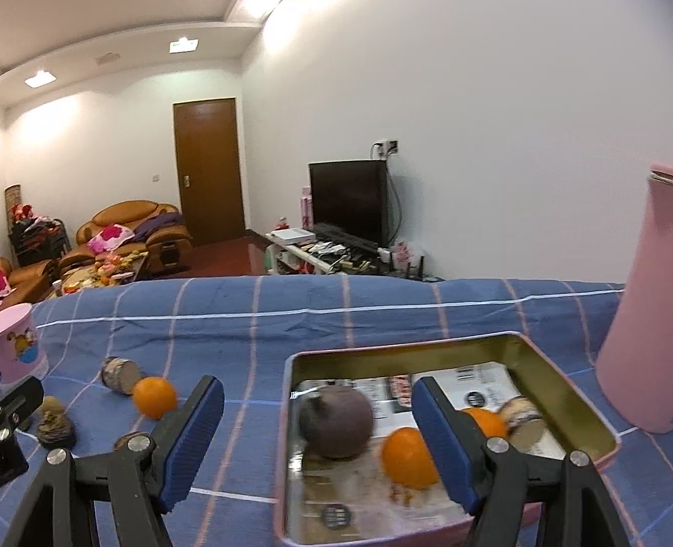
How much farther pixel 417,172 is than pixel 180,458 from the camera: 139.2 cm.
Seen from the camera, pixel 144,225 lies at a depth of 303.7 cm.
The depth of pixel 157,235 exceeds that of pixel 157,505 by 279.8 cm.
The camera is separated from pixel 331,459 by 17.9 cm.
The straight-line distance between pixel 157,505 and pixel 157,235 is 336.7 cm.
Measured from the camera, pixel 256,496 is 14.9 cm away.
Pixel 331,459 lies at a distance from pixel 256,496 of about 5.6 cm.
